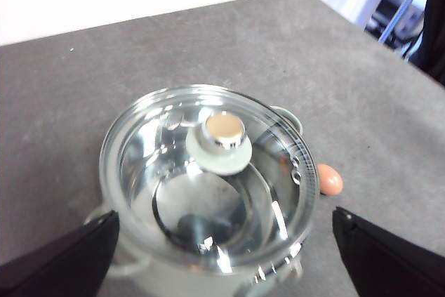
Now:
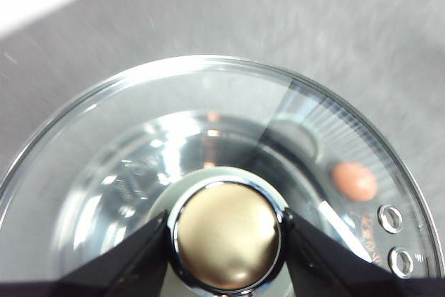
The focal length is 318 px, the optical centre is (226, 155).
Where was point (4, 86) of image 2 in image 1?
[62, 67]
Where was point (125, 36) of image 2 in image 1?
[162, 54]
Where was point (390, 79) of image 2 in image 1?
[360, 121]
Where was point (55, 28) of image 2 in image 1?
[109, 38]
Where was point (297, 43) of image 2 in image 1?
[292, 84]
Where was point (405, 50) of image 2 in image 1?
[373, 105]
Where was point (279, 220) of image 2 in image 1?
moved
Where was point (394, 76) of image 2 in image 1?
[363, 119]
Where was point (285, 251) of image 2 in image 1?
on the gripper
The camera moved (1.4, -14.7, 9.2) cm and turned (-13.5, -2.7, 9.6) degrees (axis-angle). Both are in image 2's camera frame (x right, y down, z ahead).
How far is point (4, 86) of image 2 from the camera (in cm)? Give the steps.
In image 1: (62, 67)
Lens distortion: small
Without the rotation = (62, 67) rotated by (13.5, 2.7, -9.6) degrees = (48, 14)
Disparity in y = 14 − 86 = -72 px
Pixels from centre = 14 − 155 = -141 px
Depth = (focal length × move down − pixels from centre × move ahead) ÷ disparity = (318 × (-14.7) − (-141) × 9.2) ÷ (-72) = (-4674.6 − (-1297.2)) ÷ (-72) = -3377.4 ÷ (-72) = 46.9 cm
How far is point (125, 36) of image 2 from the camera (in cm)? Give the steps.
In image 1: (162, 54)
Lens distortion: small
Without the rotation = (162, 54) rotated by (13.5, 2.7, -9.6) degrees = (147, -22)
Disparity in y = -22 − 36 = -58 px
Pixels from centre = -22 − 155 = -177 px
Depth = (focal length × move down − pixels from centre × move ahead) ÷ disparity = (318 × (-14.7) − (-177) × 9.2) ÷ (-58) = (-4674.6 − (-1628.4)) ÷ (-58) = -3046.2 ÷ (-58) = 52.5 cm
